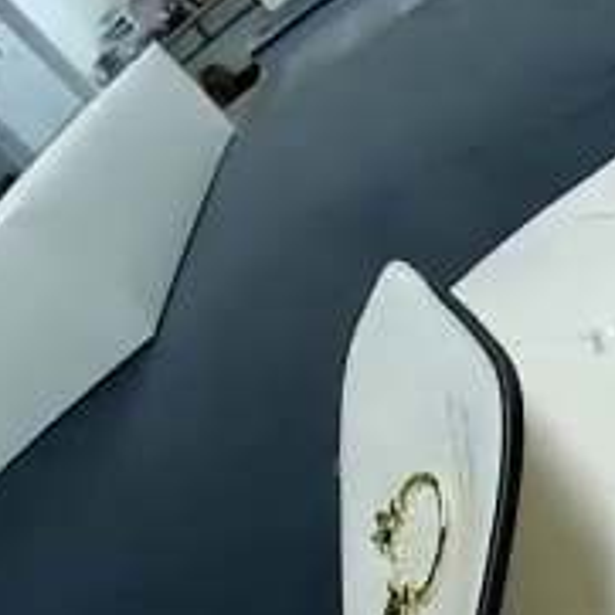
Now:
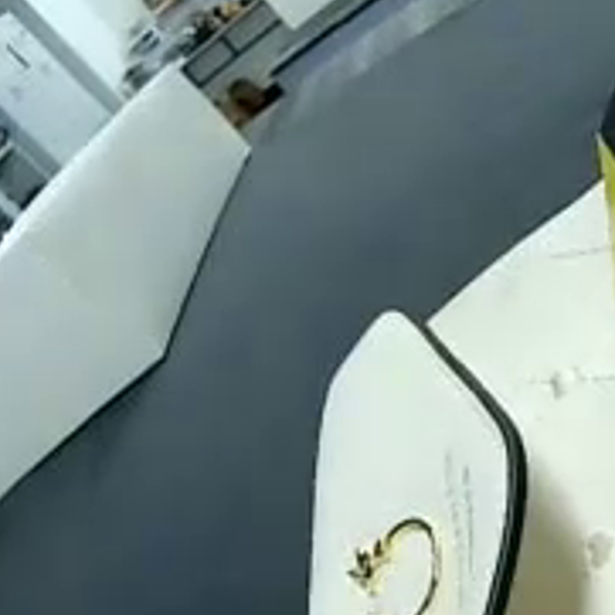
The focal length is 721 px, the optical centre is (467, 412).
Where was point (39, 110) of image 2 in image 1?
[12, 98]
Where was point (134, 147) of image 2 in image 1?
[117, 127]
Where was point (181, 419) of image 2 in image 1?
[173, 399]
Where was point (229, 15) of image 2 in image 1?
[202, 0]
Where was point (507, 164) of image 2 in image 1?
[505, 137]
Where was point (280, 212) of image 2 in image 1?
[268, 190]
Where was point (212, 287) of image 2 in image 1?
[199, 266]
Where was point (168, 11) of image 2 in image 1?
out of view
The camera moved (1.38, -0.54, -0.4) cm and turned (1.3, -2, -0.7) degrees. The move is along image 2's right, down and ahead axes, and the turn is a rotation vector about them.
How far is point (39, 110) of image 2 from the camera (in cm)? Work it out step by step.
Same point in image 1: (12, 98)
Lens distortion: too large to triangulate
Estimated depth ≈ 403.2 cm
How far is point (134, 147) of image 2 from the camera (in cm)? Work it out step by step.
Same point in image 1: (117, 127)
Lens distortion: too large to triangulate
Estimated depth ≈ 58.5 cm
